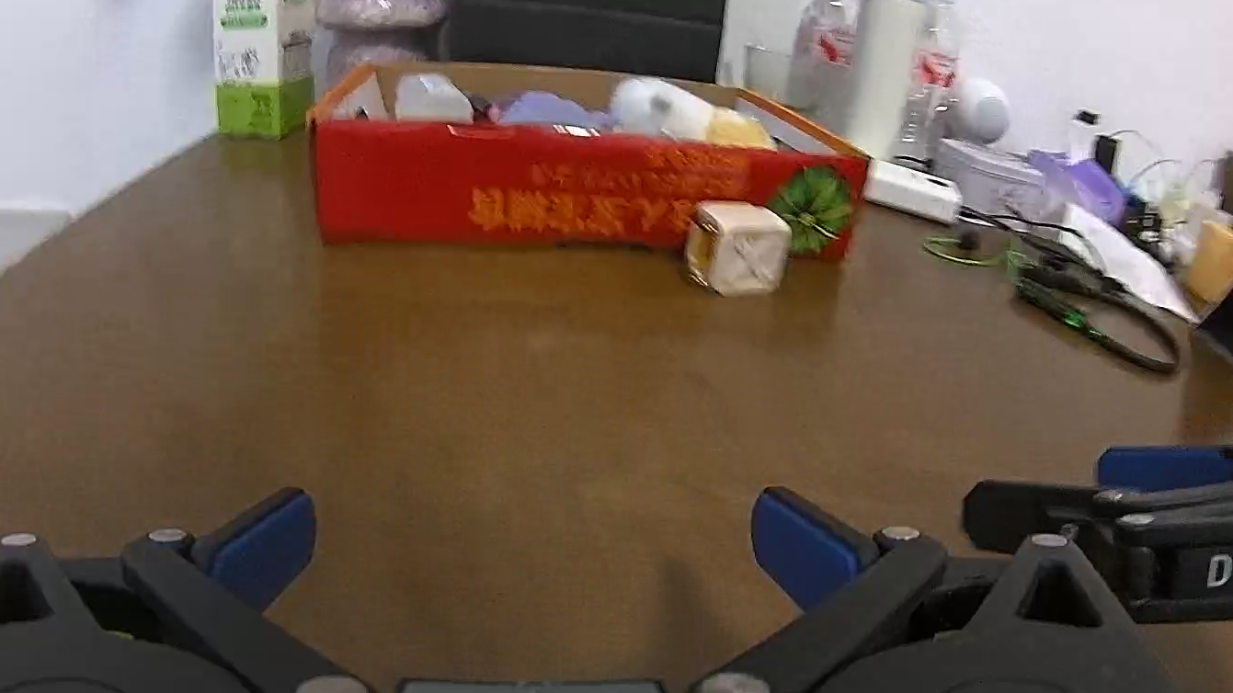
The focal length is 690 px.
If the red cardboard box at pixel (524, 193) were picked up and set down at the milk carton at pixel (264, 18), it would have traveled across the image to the left.
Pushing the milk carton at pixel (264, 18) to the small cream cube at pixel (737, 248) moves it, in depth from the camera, closer
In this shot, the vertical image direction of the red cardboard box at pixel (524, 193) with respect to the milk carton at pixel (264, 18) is down.
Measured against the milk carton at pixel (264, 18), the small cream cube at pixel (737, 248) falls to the right in the image.
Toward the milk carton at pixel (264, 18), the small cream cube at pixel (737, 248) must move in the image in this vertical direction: up.
